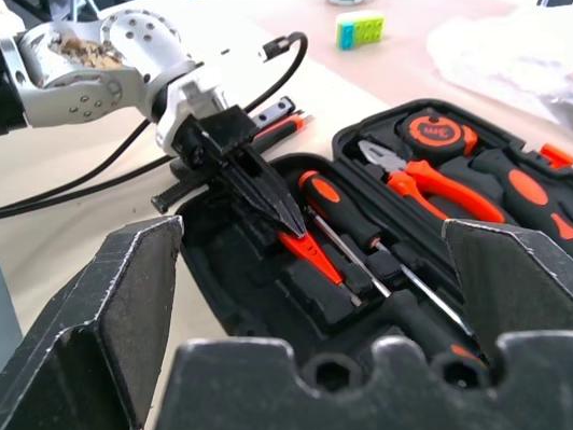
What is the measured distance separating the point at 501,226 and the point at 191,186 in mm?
247

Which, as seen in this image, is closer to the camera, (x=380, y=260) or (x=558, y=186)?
(x=380, y=260)

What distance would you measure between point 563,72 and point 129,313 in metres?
0.523

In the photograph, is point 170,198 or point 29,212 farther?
point 29,212

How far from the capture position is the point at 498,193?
1.053 feet

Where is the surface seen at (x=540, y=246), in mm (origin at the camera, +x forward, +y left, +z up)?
(72, -43, -5)

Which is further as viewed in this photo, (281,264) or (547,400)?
(281,264)

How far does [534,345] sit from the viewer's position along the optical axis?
0.051 metres

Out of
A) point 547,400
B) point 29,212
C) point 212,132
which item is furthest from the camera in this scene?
point 29,212

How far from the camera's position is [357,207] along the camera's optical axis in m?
0.319

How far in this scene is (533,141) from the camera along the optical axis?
410 mm

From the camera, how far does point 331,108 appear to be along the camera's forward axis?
0.457 metres

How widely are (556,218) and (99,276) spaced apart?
318 mm

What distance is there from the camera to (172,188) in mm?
295

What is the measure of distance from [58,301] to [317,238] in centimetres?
24.8

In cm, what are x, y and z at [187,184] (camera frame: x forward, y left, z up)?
(30.2, 6.9, 2.2)

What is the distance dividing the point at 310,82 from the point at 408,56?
142 millimetres

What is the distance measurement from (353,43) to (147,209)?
0.362 metres

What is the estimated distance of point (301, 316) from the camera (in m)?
0.270

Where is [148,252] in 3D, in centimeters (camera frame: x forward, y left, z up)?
(8.0, 2.6, -0.7)

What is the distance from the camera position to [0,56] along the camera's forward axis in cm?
26.6

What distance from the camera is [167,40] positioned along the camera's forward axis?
0.295 m

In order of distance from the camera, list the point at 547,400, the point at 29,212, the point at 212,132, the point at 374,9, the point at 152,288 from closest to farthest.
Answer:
1. the point at 547,400
2. the point at 152,288
3. the point at 212,132
4. the point at 29,212
5. the point at 374,9
